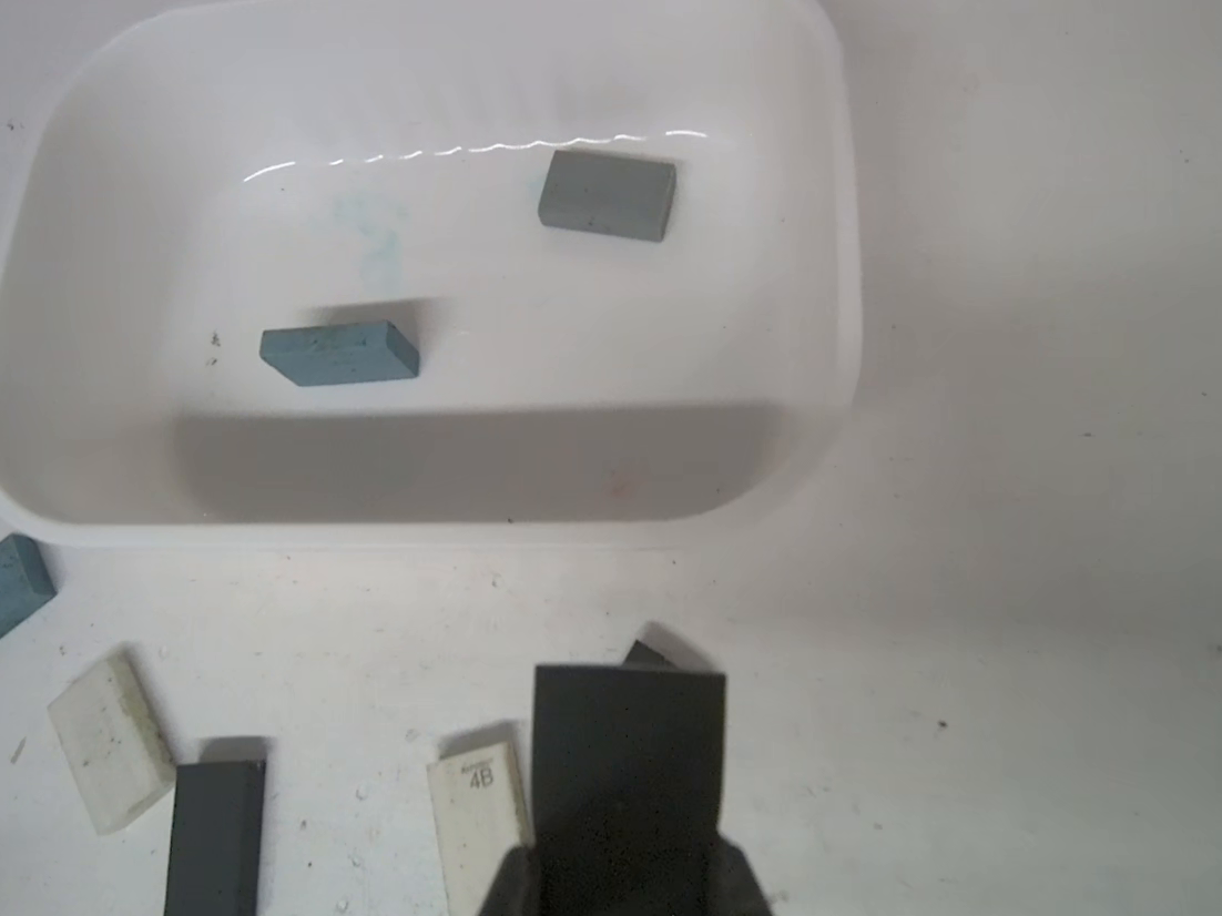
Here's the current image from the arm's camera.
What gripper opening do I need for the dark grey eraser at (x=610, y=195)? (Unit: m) Width-wise, the dark grey eraser at (x=610, y=195) comes in at 0.028 meters.
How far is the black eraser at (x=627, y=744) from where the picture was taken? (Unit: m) Seen from the camera, the black eraser at (x=627, y=744) lies at a depth of 0.093 meters.
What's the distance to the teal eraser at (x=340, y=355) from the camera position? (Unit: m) From the look of it, the teal eraser at (x=340, y=355) is 0.244 meters from the camera.
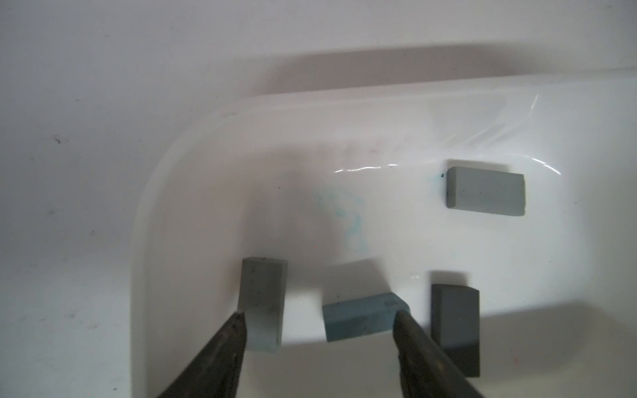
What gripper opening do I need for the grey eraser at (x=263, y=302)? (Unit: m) Width-wise, the grey eraser at (x=263, y=302) comes in at 0.024 meters.
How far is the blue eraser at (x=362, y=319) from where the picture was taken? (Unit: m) Seen from the camera, the blue eraser at (x=362, y=319) lies at a depth of 0.116 meters.
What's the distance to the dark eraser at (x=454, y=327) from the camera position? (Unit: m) From the look of it, the dark eraser at (x=454, y=327) is 0.125 meters from the camera.
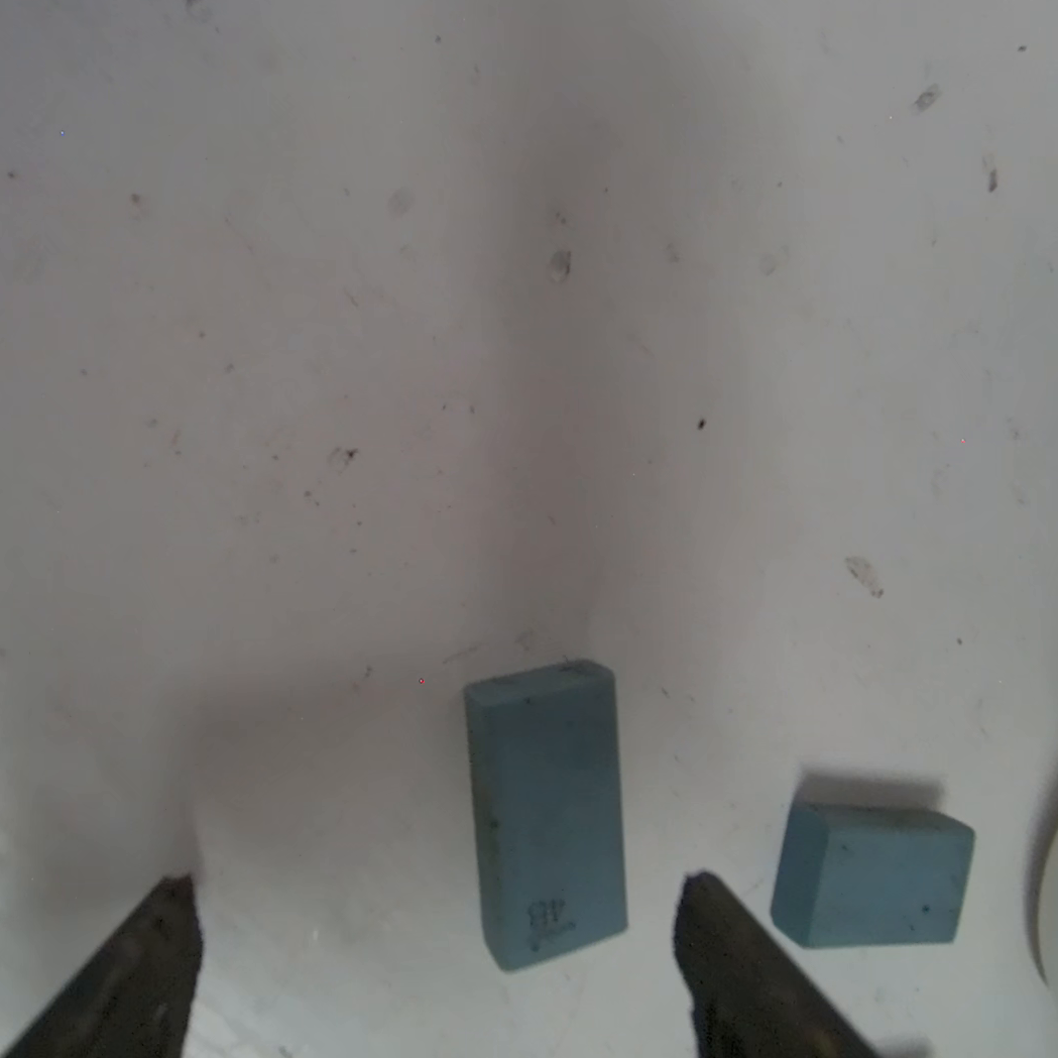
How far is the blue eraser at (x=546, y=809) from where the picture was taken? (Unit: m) Seen from the camera, the blue eraser at (x=546, y=809) lies at a depth of 0.112 meters.
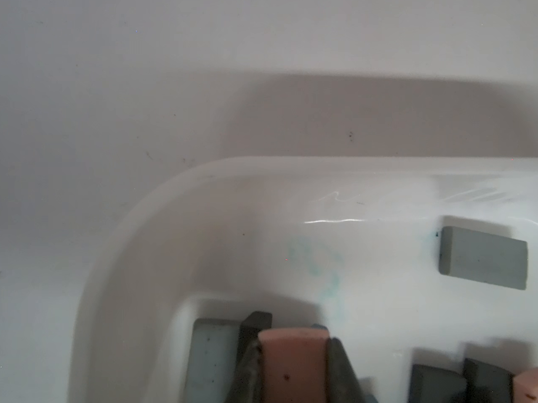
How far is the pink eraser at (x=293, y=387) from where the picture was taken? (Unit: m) Seen from the camera, the pink eraser at (x=293, y=387) lies at a depth of 0.081 meters.
